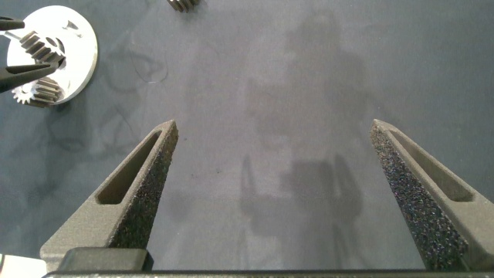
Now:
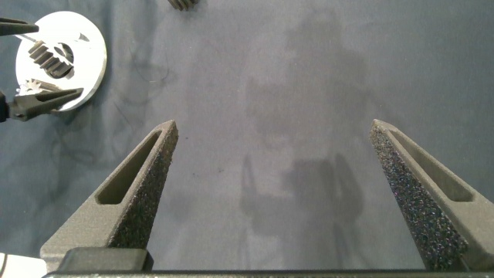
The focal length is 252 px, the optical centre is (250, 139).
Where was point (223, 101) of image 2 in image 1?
[222, 102]
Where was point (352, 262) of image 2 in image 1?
[350, 263]
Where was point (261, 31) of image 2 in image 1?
[260, 32]
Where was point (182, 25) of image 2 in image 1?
[182, 26]
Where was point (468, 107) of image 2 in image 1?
[466, 110]
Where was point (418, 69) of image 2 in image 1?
[416, 71]
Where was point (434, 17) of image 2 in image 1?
[432, 20]
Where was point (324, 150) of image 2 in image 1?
[323, 151]
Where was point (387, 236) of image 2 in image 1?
[385, 237]
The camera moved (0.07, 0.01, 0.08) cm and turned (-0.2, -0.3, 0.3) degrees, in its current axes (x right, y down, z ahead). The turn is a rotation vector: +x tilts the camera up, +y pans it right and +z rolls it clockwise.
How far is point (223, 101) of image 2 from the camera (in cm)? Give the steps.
In image 1: (222, 102)
Lens distortion: small
Without the rotation = (222, 102) rotated by (0.2, 0.3, -0.3) degrees = (223, 101)
Disparity in x = 223 − 223 = 0 px, too small to triangulate
Estimated depth ≈ 29.6 cm
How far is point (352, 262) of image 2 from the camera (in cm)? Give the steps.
In image 1: (350, 263)
Lens distortion: small
Without the rotation = (350, 263) rotated by (0.2, 0.3, -0.3) degrees = (352, 262)
Disparity in x = 352 − 352 = 0 px, too small to triangulate
Estimated depth ≈ 25.7 cm
